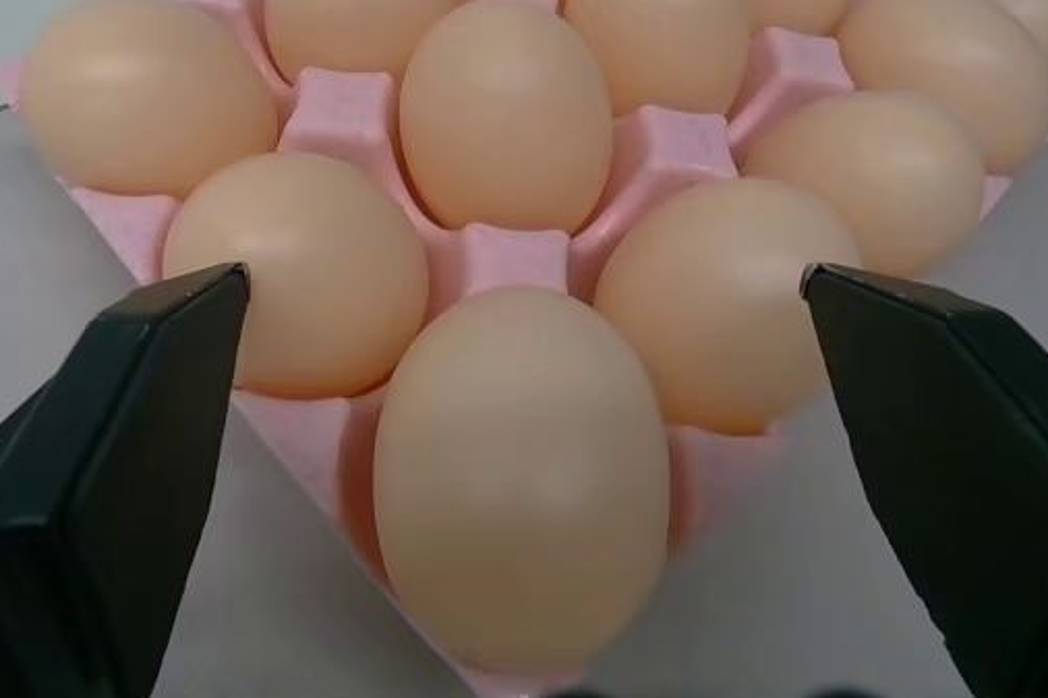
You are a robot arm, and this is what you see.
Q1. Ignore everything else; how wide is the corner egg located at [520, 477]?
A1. To grasp the corner egg located at [520, 477], the gripper must open about 34 mm.

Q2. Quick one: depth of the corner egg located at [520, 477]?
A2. Looking through the camera, the corner egg located at [520, 477] is about 86 mm away.

